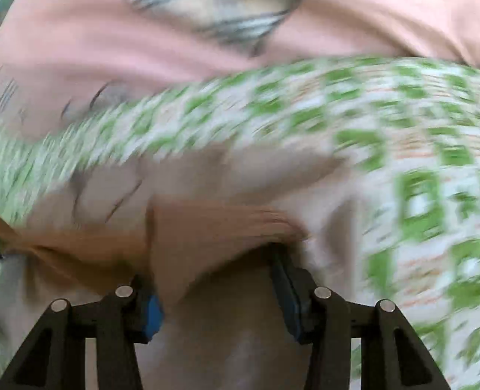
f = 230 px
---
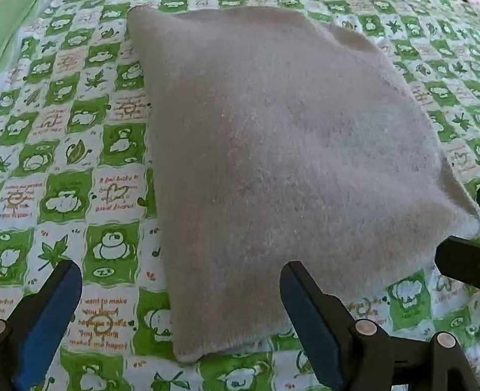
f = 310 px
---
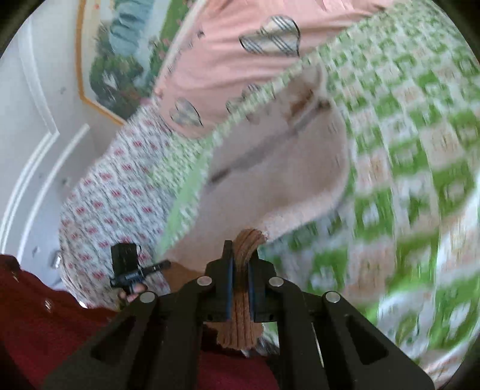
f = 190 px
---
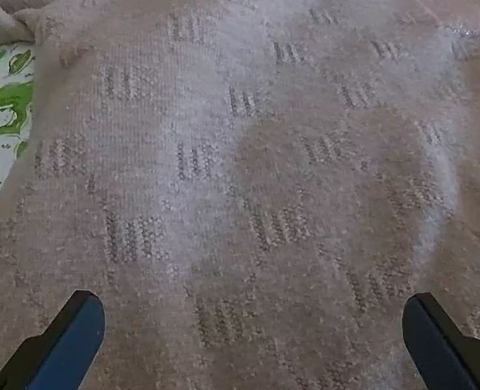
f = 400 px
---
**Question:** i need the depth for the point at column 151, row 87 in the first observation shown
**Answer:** 286 mm

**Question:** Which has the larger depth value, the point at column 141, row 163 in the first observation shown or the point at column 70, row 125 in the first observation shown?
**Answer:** the point at column 70, row 125 in the first observation shown

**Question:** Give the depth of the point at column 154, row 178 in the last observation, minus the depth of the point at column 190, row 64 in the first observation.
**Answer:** -87 mm

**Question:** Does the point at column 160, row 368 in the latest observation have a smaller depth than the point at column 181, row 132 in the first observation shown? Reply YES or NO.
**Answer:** YES

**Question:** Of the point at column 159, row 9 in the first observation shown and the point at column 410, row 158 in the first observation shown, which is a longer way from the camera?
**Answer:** the point at column 159, row 9 in the first observation shown

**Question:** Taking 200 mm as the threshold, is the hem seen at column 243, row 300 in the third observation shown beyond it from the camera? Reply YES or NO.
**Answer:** NO

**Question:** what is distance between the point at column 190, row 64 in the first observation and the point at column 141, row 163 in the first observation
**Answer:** 141 mm

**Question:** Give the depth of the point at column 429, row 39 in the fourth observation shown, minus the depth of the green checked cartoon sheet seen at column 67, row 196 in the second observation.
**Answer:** 33 mm

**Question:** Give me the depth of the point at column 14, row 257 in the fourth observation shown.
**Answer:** 147 mm

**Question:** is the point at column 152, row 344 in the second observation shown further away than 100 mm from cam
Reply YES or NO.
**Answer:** YES

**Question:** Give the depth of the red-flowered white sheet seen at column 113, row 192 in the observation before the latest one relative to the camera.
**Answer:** 760 mm

